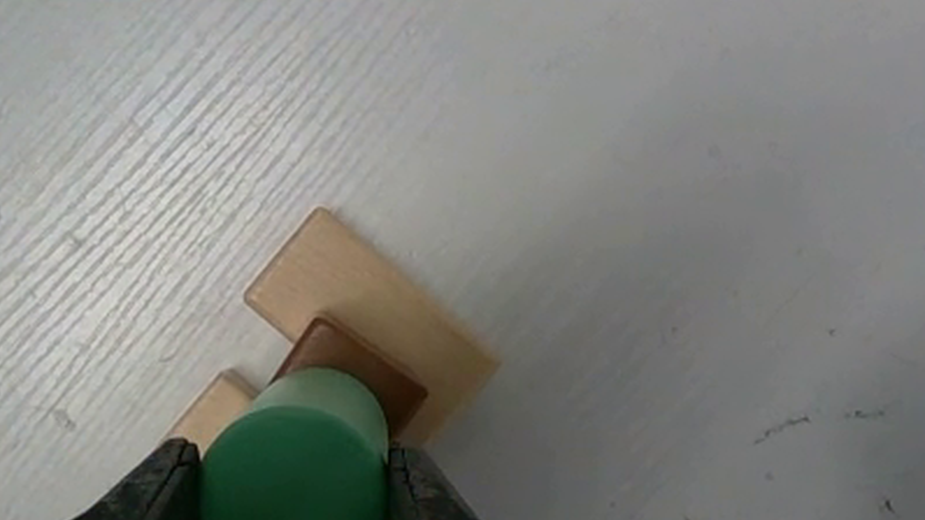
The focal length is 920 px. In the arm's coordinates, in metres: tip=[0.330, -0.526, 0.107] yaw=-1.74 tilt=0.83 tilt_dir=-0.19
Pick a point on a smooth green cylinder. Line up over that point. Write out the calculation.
Smooth green cylinder: at (296, 470)
Going straight down, the gripper lands at: (296, 466)
Offset right in the image ≈ 0.000 m
Offset up in the image ≈ 0.001 m
Image right, in the arm's axes = (cos(yaw), sin(yaw)) = (cos(-1.74), sin(-1.74)) = (-0.168, -0.986)
Image up, in the arm's axes = (-sin(yaw), cos(yaw)) = (0.986, -0.168)
Move = offset right × image right + offset up × image up = 0.000 × (-0.168, -0.986) + 0.001 × (0.986, -0.168) = (0.001, 0.000) m
New position = tip + move = (0.330, -0.526) + (0.001, 0.000) = (0.331, -0.526) m
Length of the move = √(0.001² + 0.000²) = 0.001 m
Lined up before moving (within 0.02 m)? 0.001 < 0.02, so yes
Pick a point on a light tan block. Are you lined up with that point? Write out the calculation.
Light tan block: at (328, 272)
Going straight down, the gripper lands at: (296, 466)
Offset right in the image ≈ 0.006 m
Offset up in the image ≈ 0.035 m
Image right, in the arm's axes = (cos(yaw), sin(yaw)) = (cos(-1.74), sin(-1.74)) = (-0.168, -0.986)
Image up, in the arm's axes = (-sin(yaw), cos(yaw)) = (0.986, -0.168)
Move = offset right × image right + offset up × image up = 0.006 × (-0.168, -0.986) + 0.035 × (0.986, -0.168) = (0.034, -0.012) m
New position = tip + move = (0.330, -0.526) + (0.034, -0.012) = (0.364, -0.538) m
Length of the move = √(0.034² + (-0.012)²) = 0.036 m
Lined up (within 0.02 m)? 0.036 ≥ 0.02, so no
